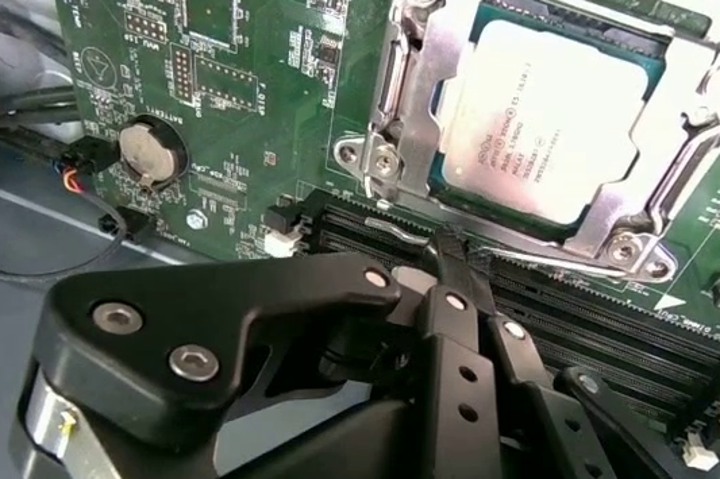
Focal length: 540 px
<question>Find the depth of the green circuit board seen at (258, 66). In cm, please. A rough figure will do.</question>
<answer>Approximately 15 centimetres.</answer>
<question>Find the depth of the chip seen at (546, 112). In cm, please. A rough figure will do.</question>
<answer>Approximately 13 centimetres.</answer>
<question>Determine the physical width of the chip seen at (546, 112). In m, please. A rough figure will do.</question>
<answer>About 0.05 metres.</answer>
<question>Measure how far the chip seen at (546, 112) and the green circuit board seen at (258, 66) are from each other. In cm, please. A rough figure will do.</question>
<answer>8 centimetres</answer>
